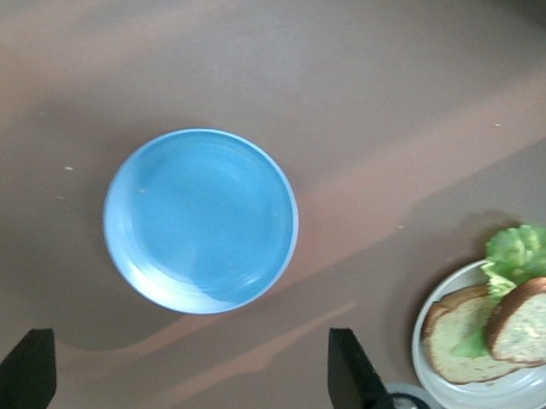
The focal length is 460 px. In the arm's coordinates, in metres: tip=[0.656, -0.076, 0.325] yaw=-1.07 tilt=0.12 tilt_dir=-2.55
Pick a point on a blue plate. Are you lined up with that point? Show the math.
Blue plate: at (201, 212)
Where the gripper would land: (209, 159)
Error right in the picture: about -0.010 m
Error up in the picture: about -0.058 m
Picture right, in the arm's axes = (cos(yaw), sin(yaw)) = (cos(-1.07), sin(-1.07)) = (0.480, -0.877)
Picture up, in the arm's axes = (-sin(yaw), cos(yaw)) = (0.877, 0.480)
Move = error right * picture right + error up * picture up = -0.010 * (0.480, -0.877) + (-0.058) * (0.877, 0.480) = (-0.056, -0.019) m
Goal = tip + move = (0.656, -0.076) + (-0.056, -0.019) = (0.600, -0.095) m
Length of the move = sqrt((-0.056)^2 + (-0.019)^2) = 0.059 m
Lined up (within 0.02 m)? 0.059 >= 0.02, so no
